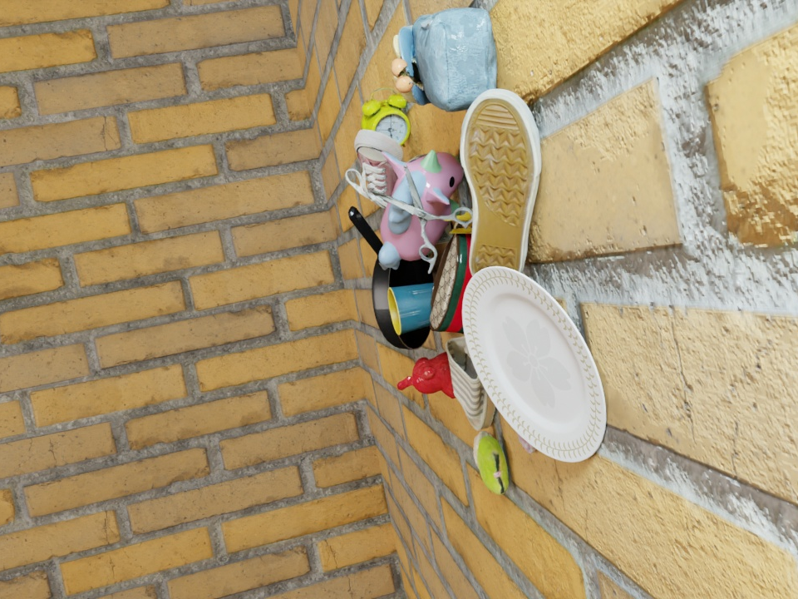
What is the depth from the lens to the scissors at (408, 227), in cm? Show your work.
Opposite edges: (431, 150), (423, 259)
True span across the view ~ 14.6 cm
Span in pixels = sqrt((431 - 423)**2 + (259 - 150)**2) = 109 px
Focal length ~ 760 px
Depth = focal length * true span / span in pixels = 760 * 14.6 / 109 = 101.8 cm
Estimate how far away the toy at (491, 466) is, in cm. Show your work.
Opposite edges: (480, 431), (503, 494)
True span across the view ~ 10.7 cm
Span in pixels = sqrt((503 - 480)**2 + (494 - 431)**2) = 67 px
Depth = focal length * true span / span in pixels = 760 * 10.7 / 67 = 121.4 cm
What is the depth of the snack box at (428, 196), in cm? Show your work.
Opposite edges: (415, 159), (437, 241)
True span across the view ~ 14.4 cm
Span in pixels = sqrt((437 - 415)**2 + (241 - 159)**2) = 85 px
Depth = focal length * true span / span in pixels = 760 * 14.4 / 85 = 128.8 cm
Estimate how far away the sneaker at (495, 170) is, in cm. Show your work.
Opposite edges: (498, 89), (507, 267)
True span across the view ~ 20.2 cm
Span in pixels = sqrt((507 - 498)**2 + (267 - 89)**2) = 178 px
Depth = focal length * true span / span in pixels = 760 * 20.2 / 178 = 86.2 cm
